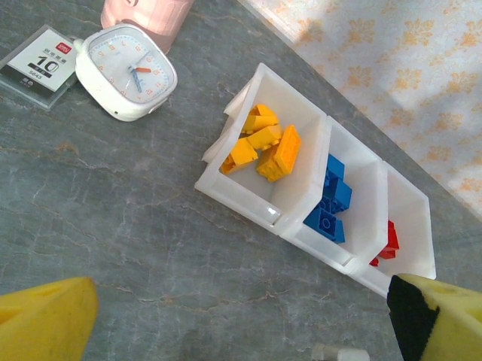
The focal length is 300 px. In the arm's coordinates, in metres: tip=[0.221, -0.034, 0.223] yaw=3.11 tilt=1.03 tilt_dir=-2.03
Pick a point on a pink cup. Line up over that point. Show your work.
Pink cup: pixel (161, 18)
Going straight down, the gripper lands at: (105, 309)
Error right in the image ≈ -0.007 m, after correcting for the viewing angle (in raw pixels, the point is right of the landing spot)
Error up in the image ≈ 0.299 m
Image right, in the arm's axes = (cos(yaw), sin(yaw)) = (cos(3.11), sin(3.11)) = (-1.000, 0.032)
Image up, in the arm's axes = (-sin(yaw), cos(yaw)) = (-0.032, -1.000)
Move = error right × image right + error up × image up = -0.007 × (-1.000, 0.032) + 0.299 × (-0.032, -1.000) = (-0.003, -0.299) m
New position = tip + move = (0.221, -0.034) + (-0.003, -0.299) = (0.218, -0.333) m
Length of the move = √((-0.003)² + (-0.299)²) = 0.299 m
Lined up already (within 0.02 m)? 0.299 ≥ 0.02, so no
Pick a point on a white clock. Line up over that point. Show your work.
White clock: pixel (123, 68)
Going straight down, the gripper lands at: (105, 309)
Error right in the image ≈ -0.032 m, after correcting for the viewing angle (in raw pixels, the point is right of the landing spot)
Error up in the image ≈ 0.237 m
Image right, in the arm's axes = (cos(yaw), sin(yaw)) = (cos(3.11), sin(3.11)) = (-1.000, 0.032)
Image up, in the arm's axes = (-sin(yaw), cos(yaw)) = (-0.032, -1.000)
Move = error right × image right + error up × image up = -0.032 × (-1.000, 0.032) + 0.237 × (-0.032, -1.000) = (0.024, -0.238) m
New position = tip + move = (0.221, -0.034) + (0.024, -0.238) = (0.245, -0.272) m
Length of the move = √(0.024² + (-0.238)²) = 0.239 m
Lined up already (within 0.02 m)? 0.239 ≥ 0.02, so no
